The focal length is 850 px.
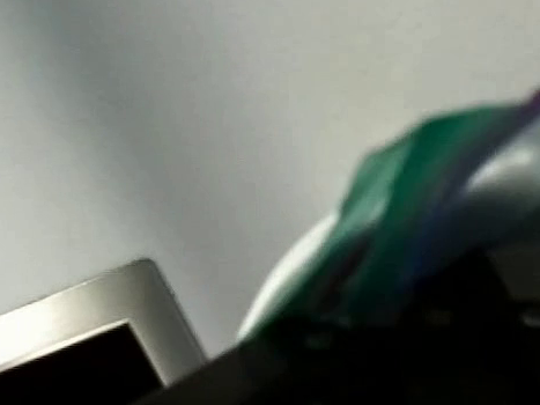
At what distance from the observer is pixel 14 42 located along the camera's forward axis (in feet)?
0.824

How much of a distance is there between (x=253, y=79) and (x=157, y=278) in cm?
7.1

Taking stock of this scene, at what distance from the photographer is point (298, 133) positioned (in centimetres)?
24.2

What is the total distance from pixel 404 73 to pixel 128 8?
80mm

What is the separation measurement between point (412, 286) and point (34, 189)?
0.159 metres

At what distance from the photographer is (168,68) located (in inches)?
9.60

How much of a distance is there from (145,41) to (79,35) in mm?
20

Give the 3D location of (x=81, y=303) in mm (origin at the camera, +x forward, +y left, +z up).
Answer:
(275, 61, -33)

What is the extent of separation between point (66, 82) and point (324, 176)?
8.1 cm

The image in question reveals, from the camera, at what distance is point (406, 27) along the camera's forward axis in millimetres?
226

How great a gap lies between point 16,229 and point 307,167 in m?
0.098

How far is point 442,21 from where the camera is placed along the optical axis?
223 mm

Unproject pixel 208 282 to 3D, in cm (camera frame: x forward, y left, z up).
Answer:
(26.5, 1.9, -2.5)

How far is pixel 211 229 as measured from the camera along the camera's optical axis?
259 millimetres

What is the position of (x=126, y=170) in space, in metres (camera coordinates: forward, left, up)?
(0.258, 0.043, 0.010)

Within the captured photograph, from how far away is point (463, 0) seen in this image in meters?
0.220

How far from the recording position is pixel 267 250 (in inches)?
10.11

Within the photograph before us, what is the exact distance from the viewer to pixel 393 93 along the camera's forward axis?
0.763 feet
